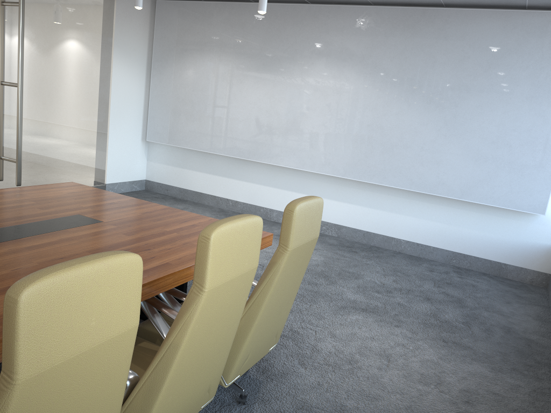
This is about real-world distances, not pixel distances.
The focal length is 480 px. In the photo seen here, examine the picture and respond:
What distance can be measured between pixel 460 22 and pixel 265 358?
507cm

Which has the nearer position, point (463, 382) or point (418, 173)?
point (463, 382)

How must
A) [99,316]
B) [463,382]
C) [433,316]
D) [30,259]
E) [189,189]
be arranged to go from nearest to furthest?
[99,316]
[30,259]
[463,382]
[433,316]
[189,189]

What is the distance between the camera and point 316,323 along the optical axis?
4.39 m

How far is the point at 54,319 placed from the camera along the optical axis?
1.24 m

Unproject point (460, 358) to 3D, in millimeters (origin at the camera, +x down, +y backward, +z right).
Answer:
(1302, -4074, 1578)

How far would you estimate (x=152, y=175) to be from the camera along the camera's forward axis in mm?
9174

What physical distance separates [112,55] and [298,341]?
6120mm

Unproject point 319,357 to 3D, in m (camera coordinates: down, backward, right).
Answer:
(1.20, -3.80, 0.35)

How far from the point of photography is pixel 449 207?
22.3ft

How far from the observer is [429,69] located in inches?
255

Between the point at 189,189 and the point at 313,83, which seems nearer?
the point at 313,83

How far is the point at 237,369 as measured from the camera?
2.77m

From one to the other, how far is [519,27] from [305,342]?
15.7 feet

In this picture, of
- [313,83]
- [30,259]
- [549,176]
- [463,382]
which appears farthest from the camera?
[313,83]

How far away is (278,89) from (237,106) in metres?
0.81

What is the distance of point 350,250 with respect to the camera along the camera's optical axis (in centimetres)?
694

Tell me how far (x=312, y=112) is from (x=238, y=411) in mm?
5172

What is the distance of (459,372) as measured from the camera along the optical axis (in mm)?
3845

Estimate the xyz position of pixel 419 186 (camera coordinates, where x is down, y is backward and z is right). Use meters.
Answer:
(-0.28, -6.74, 2.04)

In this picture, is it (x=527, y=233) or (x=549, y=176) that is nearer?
(x=549, y=176)

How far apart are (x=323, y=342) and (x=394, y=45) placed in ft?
14.6

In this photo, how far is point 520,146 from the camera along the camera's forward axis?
6.11m
